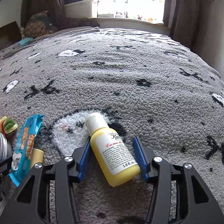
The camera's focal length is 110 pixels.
is the spot at (139, 67) nearer to camera compared to the spot at (39, 85)
No.
How much farther from the camera is the spot at (180, 102) than the yellow bottle at (112, 150)?
Approximately 0.071 m.
Let me know the depth of the spot at (177, 157).
Approximately 0.104 m.
Can you tell how far the spot at (76, 39) is from the camera?
Approximately 0.437 m.
Looking at this photo, what's the depth of the spot at (108, 114)?
Approximately 0.143 m.
